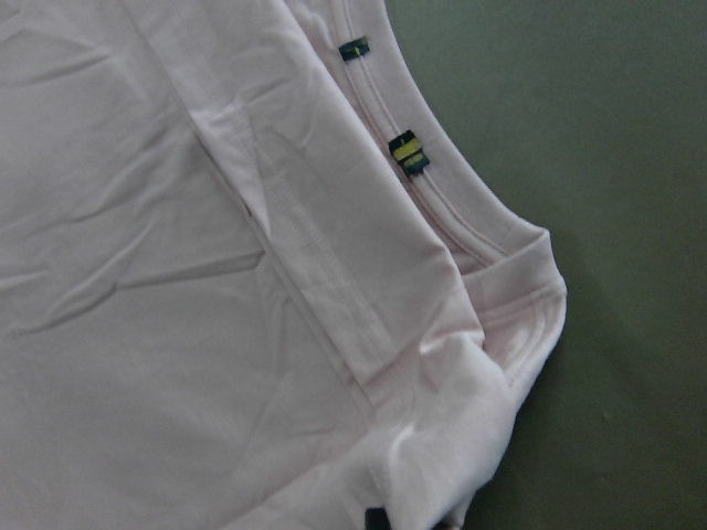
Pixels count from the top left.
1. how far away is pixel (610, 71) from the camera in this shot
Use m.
approx. 0.204 m
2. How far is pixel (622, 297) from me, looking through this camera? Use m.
approx. 0.204 m
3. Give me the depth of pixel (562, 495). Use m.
approx. 0.206 m
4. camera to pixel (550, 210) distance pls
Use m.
approx. 0.208 m
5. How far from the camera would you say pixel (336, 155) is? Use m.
approx. 0.215 m
